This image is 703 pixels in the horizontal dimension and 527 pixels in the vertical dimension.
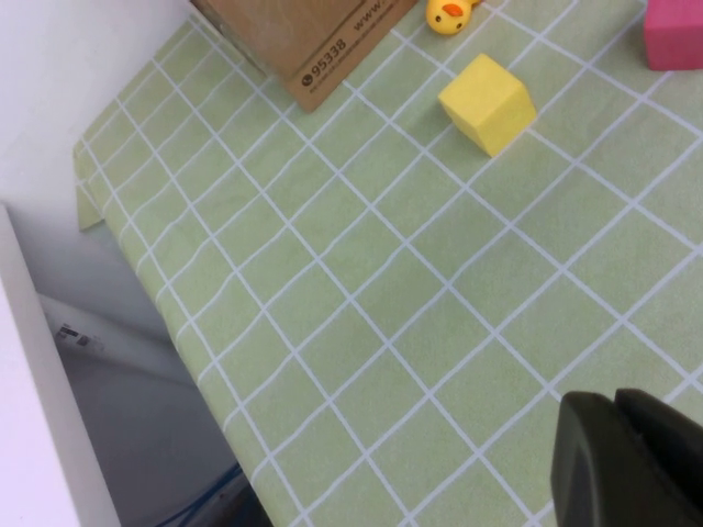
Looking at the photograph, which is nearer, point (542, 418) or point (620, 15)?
point (542, 418)

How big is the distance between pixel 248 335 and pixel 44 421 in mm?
163

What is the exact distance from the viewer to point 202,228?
19.78 inches

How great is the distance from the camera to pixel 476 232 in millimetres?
389

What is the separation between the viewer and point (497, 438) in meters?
0.34

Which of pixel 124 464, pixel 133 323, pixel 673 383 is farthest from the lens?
pixel 124 464

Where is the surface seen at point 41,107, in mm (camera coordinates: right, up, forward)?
(-279, 151, 609)

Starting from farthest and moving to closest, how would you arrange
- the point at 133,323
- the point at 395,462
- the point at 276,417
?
the point at 133,323
the point at 276,417
the point at 395,462

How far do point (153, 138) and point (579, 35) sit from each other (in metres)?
0.35

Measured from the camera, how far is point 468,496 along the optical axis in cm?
33.6

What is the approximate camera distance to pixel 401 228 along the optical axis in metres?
0.41

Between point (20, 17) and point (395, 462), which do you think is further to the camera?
point (20, 17)

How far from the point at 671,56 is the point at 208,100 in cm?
35.5

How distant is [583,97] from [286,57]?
190 millimetres

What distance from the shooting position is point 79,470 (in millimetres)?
456

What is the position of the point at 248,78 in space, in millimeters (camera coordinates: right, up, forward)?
(-81, 159, 545)

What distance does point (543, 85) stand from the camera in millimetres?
405

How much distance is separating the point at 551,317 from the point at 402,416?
0.319ft

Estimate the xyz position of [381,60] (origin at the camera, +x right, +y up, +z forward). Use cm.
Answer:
(2.4, 15.2, 47.8)

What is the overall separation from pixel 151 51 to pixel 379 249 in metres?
0.35

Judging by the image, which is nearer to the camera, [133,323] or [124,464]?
[133,323]

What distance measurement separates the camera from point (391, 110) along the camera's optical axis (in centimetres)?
45.7

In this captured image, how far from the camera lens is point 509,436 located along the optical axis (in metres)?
0.34
